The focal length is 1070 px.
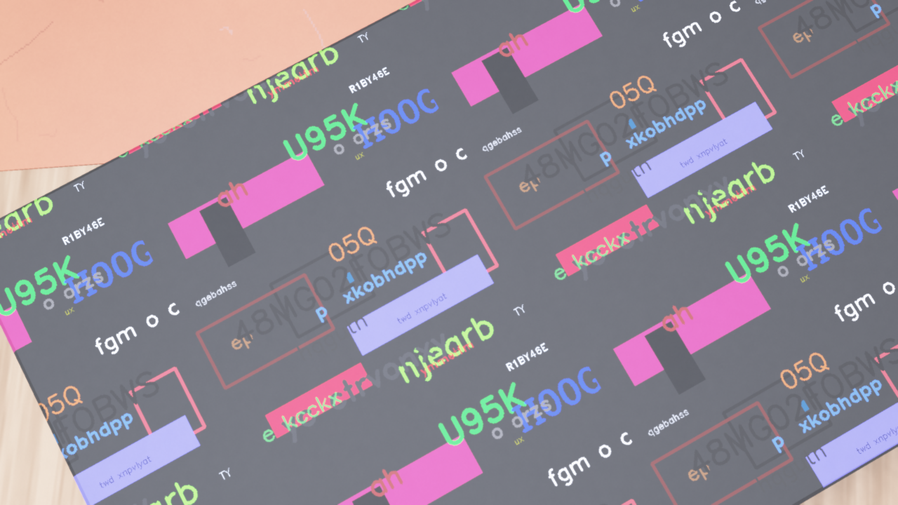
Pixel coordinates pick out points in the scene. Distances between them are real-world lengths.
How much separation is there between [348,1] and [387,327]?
0.10 m

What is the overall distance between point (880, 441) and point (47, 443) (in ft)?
0.58

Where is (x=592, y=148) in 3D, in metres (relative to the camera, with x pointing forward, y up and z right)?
(0.203, 0.020, 0.027)

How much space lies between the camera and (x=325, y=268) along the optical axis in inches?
7.83

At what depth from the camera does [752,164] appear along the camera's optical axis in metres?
0.20

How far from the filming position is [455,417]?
7.63 inches

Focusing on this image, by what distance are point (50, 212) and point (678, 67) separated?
0.401 feet

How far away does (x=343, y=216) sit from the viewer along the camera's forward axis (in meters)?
0.20

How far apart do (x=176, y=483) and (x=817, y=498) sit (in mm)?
140

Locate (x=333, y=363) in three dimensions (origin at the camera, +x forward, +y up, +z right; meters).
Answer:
(0.196, -0.020, -0.021)

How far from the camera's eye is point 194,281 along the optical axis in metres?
0.20

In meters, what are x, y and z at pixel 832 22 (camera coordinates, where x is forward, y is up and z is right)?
(0.207, 0.044, 0.074)

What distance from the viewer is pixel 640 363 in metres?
0.20

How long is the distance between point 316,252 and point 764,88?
90 millimetres

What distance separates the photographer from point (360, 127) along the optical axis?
204mm

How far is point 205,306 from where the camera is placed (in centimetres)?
19.8

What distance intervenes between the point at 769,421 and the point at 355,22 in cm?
13.6

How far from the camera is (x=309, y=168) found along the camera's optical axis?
20.2 cm
